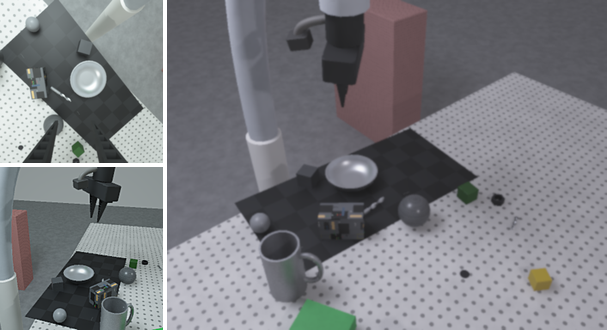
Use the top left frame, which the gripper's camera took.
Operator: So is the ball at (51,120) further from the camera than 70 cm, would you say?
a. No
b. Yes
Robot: a
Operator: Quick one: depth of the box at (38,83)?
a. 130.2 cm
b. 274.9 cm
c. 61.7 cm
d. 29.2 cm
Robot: d
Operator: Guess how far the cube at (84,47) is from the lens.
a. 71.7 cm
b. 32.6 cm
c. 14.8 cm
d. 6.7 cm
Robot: b
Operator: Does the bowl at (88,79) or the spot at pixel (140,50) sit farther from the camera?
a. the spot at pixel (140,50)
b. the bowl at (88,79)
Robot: a
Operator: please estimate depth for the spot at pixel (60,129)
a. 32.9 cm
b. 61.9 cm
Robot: a
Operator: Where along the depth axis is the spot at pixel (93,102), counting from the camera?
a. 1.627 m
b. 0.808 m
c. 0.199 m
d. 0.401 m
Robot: d
